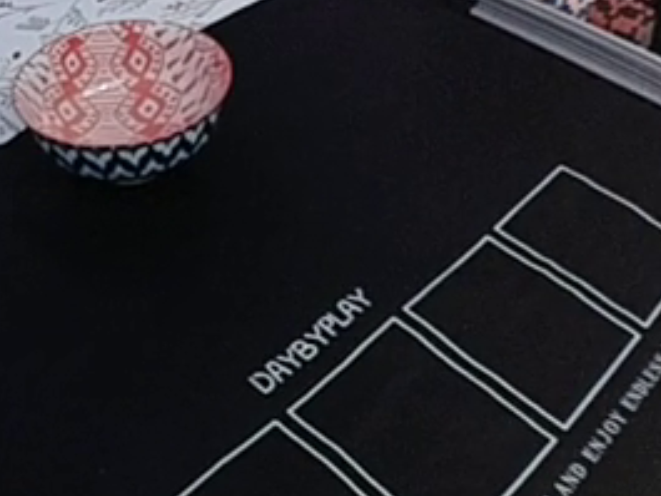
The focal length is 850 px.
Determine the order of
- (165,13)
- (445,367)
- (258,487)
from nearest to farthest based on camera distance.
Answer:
1. (258,487)
2. (445,367)
3. (165,13)

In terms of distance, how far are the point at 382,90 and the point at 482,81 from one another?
0.07 metres

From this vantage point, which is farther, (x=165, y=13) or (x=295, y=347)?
(x=165, y=13)

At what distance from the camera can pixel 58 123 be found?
455mm

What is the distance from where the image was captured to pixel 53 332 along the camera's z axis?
379mm

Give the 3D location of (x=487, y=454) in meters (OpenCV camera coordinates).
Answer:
(0.068, 0.087, 0.351)

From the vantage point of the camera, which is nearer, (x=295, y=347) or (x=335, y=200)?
(x=295, y=347)

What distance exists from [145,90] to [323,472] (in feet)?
0.83

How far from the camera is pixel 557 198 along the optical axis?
1.510 feet

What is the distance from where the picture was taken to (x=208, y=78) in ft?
1.50

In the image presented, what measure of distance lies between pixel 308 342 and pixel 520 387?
3.88 inches

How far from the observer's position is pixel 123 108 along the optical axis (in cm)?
48.0

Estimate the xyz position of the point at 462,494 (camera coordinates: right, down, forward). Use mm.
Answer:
(56, 100, 338)

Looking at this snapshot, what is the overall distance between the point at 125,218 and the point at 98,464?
14.6 centimetres

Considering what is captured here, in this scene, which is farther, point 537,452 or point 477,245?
point 477,245

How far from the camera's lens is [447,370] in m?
0.38

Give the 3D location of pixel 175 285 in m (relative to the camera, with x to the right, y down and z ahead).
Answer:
(-0.074, 0.018, 0.405)

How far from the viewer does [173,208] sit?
440mm

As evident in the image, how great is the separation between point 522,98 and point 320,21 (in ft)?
0.49

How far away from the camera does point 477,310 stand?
404 millimetres

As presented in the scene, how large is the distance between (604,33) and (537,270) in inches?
7.58

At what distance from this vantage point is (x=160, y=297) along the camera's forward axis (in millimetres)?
398

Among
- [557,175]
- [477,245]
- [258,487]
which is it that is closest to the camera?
[258,487]
